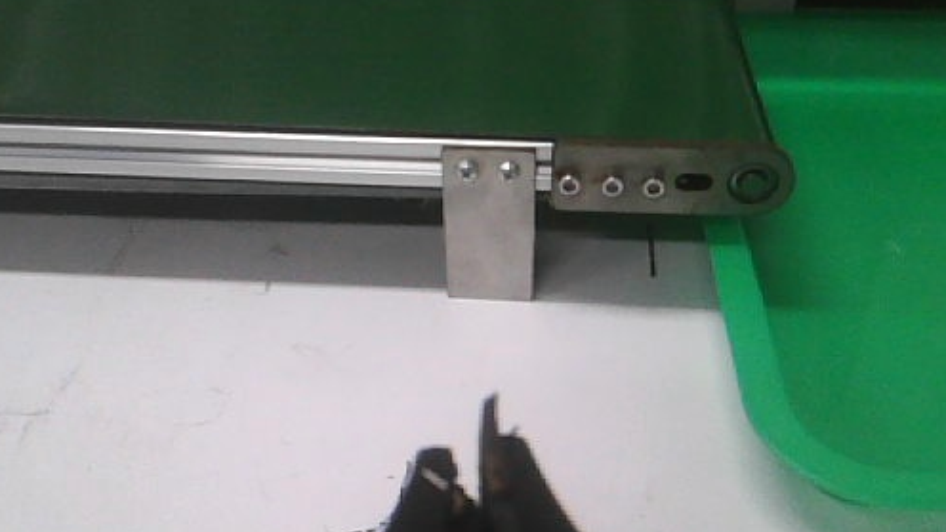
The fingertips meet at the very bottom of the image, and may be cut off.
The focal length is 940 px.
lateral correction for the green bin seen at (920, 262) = right
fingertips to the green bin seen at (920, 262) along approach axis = 25.8 cm
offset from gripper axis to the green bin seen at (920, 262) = 18.1 cm to the right, 6.4 cm down
